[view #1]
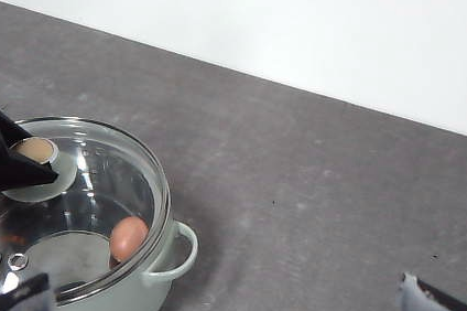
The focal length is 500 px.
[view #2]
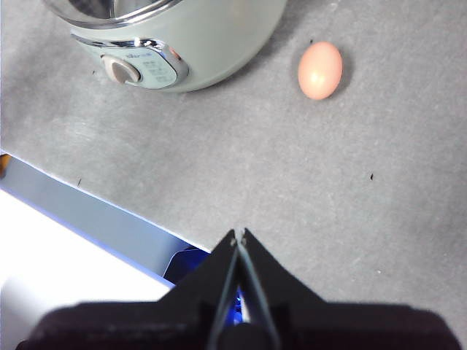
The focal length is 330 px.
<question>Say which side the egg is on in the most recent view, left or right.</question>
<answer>right</answer>
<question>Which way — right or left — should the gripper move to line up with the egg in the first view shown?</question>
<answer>left</answer>
